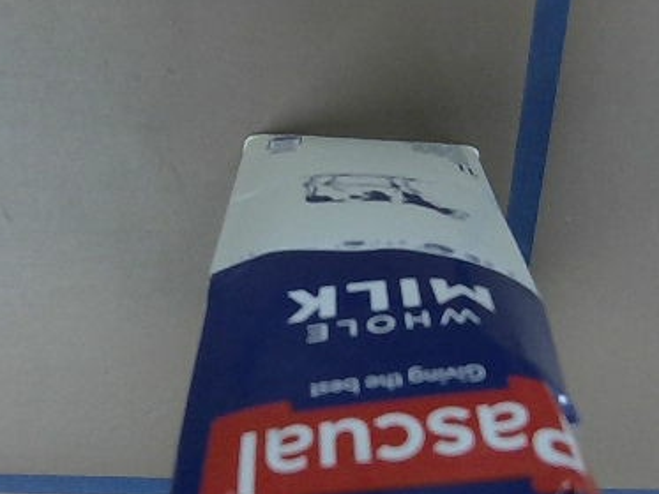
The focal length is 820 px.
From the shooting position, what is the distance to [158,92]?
10.23 inches

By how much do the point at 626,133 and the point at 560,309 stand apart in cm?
6.4

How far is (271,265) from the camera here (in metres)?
0.17

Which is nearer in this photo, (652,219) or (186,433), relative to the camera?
(186,433)

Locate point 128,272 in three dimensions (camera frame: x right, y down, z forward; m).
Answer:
(-0.070, 0.009, 0.285)

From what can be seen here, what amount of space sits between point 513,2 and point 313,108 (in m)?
0.07

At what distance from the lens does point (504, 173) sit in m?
0.27

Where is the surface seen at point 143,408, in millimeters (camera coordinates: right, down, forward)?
(-71, 62, 309)

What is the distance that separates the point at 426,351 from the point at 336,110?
13.6cm

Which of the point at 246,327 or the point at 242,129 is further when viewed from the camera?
the point at 242,129

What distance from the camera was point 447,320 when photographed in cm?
14.8

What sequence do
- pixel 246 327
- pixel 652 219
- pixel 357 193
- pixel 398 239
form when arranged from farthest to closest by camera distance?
pixel 652 219 > pixel 357 193 > pixel 398 239 > pixel 246 327

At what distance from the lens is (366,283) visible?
0.16m

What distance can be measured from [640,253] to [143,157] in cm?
16.8

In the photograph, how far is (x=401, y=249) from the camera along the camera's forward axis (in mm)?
173

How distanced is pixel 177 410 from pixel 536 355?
196mm

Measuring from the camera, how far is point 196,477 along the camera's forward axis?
12.3cm

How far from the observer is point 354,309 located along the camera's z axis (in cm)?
15.2

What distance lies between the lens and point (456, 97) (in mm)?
259

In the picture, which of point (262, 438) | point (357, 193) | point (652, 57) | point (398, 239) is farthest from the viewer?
point (652, 57)

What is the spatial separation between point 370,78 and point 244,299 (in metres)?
0.12

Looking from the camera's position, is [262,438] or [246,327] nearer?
[262,438]

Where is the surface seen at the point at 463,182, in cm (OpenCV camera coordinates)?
(3.6, -1.7, 22.1)
